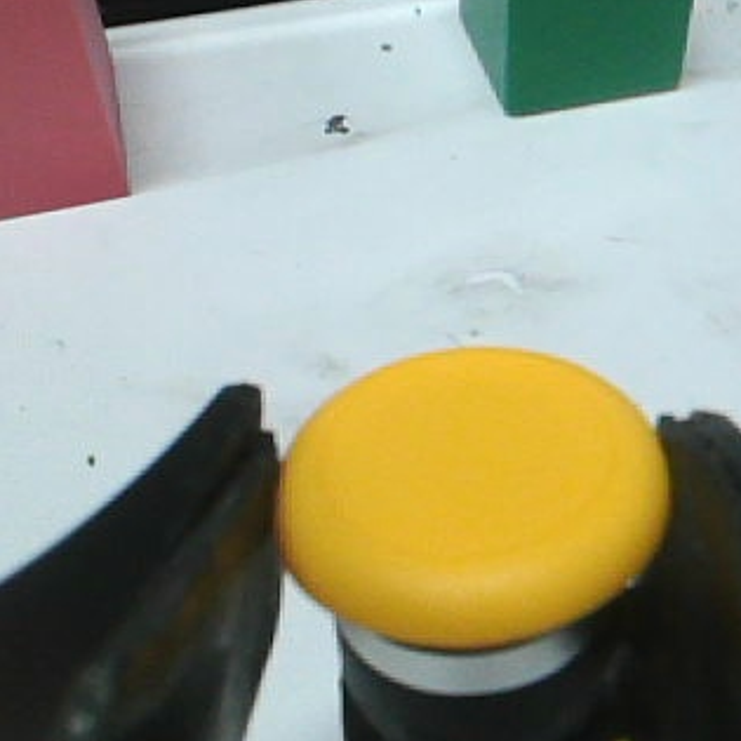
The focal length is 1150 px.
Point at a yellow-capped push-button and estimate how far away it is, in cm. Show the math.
Position in the image: (476, 495)
Endpoints: (281, 498), (669, 498)
Span in pixels = 669 - 281 = 388 px
Actual span ≈ 3.6 cm
Distance from the camera = focal length × actual span / span in pixels = 1150 × 3.6 / 388 = 10.7 cm
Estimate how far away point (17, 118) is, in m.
0.253
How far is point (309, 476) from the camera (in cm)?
10.7
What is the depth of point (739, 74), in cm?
31.5
